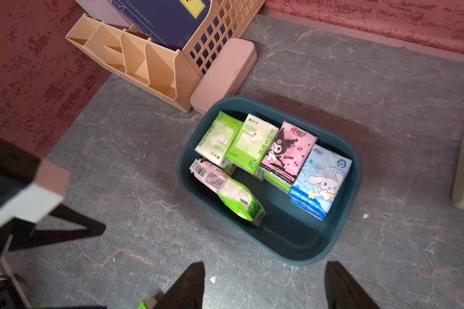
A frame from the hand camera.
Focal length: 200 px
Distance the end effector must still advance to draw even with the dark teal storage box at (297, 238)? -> 150 mm
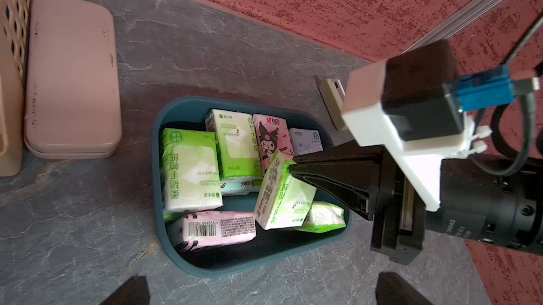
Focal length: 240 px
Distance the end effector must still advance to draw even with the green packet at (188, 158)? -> 137 mm
